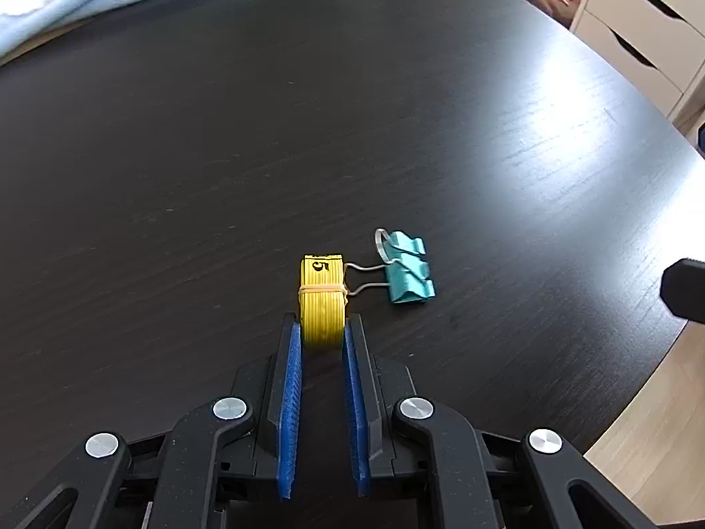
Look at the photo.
To move the teal binder clip at (408,273) onto the spot where the rolled yellow tape measure at (322,303) is, which way and how far in camera left/right, up/down and forward/back?
Left 31mm; down 5mm; back 33mm.
Fingers open to 24mm. Is the rolled yellow tape measure too wide for them? (yes/no)
No.
